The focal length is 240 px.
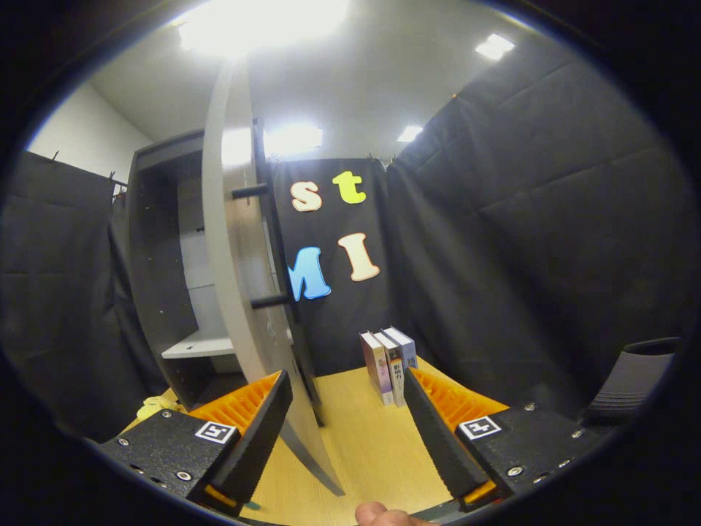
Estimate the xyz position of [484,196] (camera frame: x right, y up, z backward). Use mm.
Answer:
(515, 301, -789)

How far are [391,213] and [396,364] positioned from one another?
1.18 m

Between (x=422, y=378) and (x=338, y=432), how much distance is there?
527 mm

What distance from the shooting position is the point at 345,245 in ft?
4.48

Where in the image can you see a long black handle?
(270,241)

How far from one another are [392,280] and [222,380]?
1.05 meters

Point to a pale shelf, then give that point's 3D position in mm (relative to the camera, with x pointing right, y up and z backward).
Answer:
(201,345), at (-373, -230, -480)

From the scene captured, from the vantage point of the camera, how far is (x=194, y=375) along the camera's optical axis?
1.697 ft

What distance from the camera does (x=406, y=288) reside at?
1.35 metres

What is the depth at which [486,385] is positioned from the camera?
76.9 cm

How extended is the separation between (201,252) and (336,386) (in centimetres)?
69.5

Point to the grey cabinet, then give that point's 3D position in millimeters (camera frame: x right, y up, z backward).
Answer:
(164, 270), at (-539, -19, -542)

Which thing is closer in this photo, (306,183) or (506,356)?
(506,356)

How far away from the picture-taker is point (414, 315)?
1284 mm

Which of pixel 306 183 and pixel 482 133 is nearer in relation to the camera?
pixel 482 133

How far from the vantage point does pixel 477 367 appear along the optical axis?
2.764ft

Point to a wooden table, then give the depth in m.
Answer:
(365, 446), 0.384 m

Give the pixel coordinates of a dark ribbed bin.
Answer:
(631, 380)

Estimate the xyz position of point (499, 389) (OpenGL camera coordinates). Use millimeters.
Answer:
(614, -582, -705)

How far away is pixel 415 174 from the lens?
4.091 ft

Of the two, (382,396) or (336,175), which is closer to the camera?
(382,396)

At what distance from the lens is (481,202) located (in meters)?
0.82
